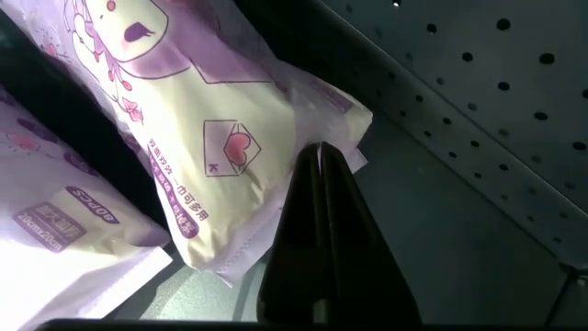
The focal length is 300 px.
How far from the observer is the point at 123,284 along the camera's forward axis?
5.69 inches

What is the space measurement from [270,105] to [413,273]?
171 millimetres

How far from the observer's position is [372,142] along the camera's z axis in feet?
0.77

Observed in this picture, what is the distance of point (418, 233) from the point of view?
0.22 meters

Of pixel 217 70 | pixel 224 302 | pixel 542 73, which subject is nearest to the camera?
pixel 217 70

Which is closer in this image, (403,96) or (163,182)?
(163,182)

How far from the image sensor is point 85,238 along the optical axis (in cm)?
11.5

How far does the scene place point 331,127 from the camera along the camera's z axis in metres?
0.13

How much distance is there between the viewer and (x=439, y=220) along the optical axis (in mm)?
228

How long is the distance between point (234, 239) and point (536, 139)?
0.559 ft

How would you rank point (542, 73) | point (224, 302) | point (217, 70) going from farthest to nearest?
point (224, 302)
point (542, 73)
point (217, 70)

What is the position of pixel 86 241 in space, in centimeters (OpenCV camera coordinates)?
(-7.8, 2.9, 11.5)

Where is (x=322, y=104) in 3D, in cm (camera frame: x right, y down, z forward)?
(1.3, -2.7, 13.3)

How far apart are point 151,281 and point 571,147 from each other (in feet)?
0.82

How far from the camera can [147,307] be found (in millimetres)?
189

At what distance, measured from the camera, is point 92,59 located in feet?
0.41

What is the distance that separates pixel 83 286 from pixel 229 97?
0.09 m

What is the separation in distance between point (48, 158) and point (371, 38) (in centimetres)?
18.7

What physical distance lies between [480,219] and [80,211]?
25.3 cm

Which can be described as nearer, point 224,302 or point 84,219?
point 84,219

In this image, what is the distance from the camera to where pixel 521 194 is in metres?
0.20

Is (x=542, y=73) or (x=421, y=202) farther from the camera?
(x=421, y=202)

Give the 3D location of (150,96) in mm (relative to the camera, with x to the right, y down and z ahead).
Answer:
(-52, -25, 110)
